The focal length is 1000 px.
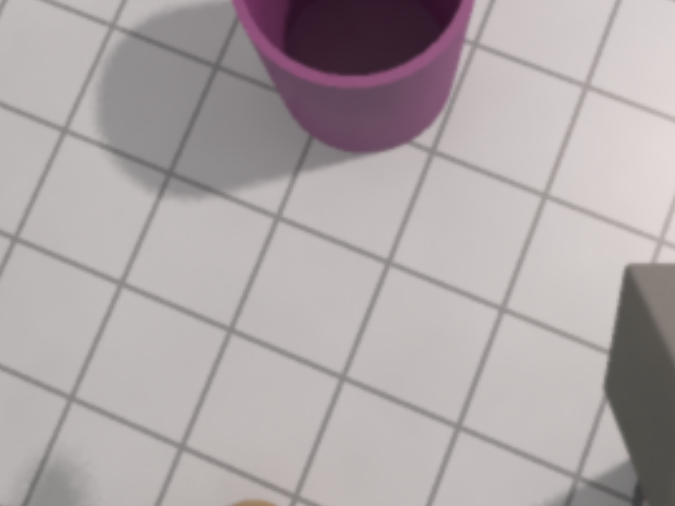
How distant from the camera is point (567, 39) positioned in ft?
1.18

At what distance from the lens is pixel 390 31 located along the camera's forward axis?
359mm

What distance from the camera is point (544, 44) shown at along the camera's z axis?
1.180ft

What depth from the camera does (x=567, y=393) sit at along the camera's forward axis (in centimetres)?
35.3

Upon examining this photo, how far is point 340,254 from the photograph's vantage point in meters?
0.36

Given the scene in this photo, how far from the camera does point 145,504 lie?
0.36 metres

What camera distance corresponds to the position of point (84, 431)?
362 mm

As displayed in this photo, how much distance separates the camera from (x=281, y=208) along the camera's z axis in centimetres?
36.2
